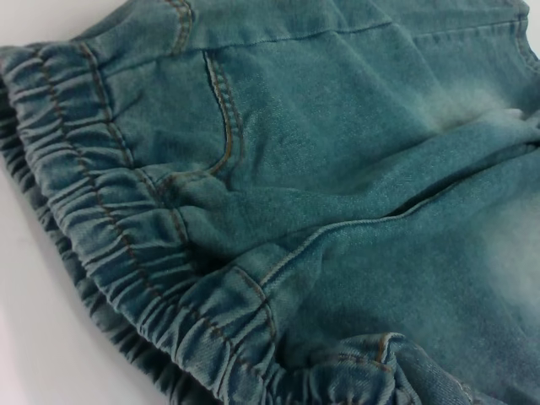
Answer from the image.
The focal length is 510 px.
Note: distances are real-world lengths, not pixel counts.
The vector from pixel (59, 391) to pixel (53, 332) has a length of 2.2 cm.
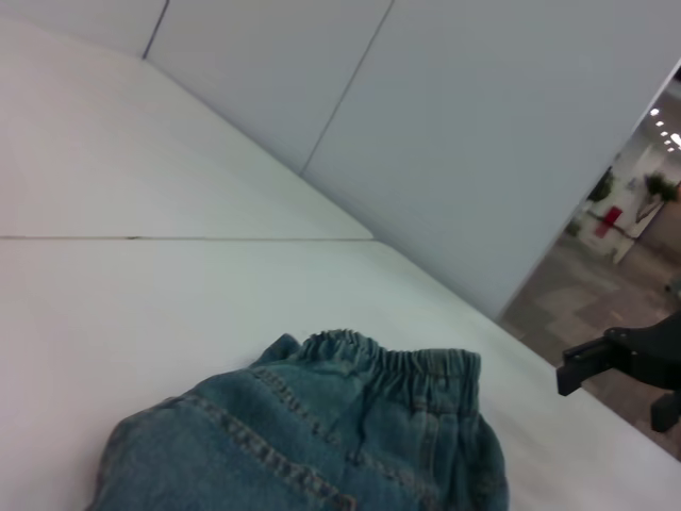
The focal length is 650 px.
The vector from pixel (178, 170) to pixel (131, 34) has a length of 51.3 cm.
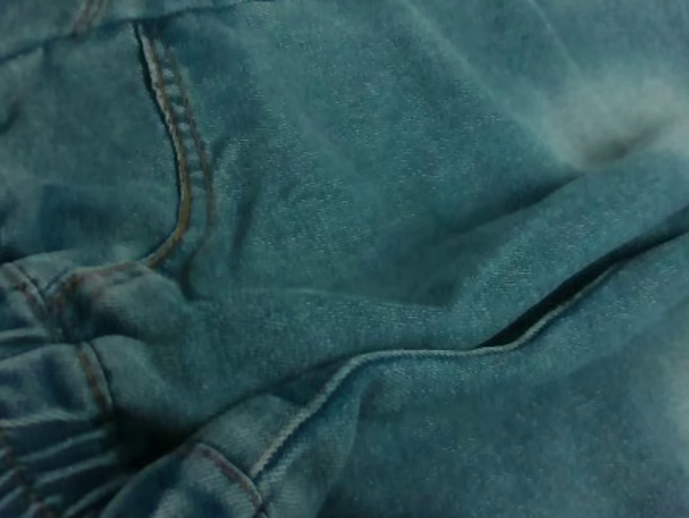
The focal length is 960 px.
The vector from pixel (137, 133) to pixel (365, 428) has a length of 10.0 cm.
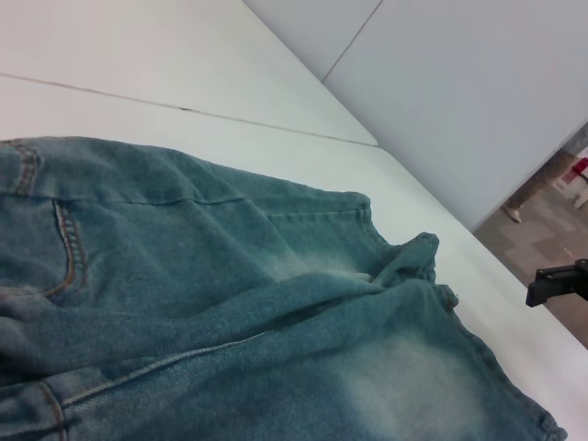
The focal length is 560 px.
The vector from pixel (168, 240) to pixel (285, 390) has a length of 11.4 cm.
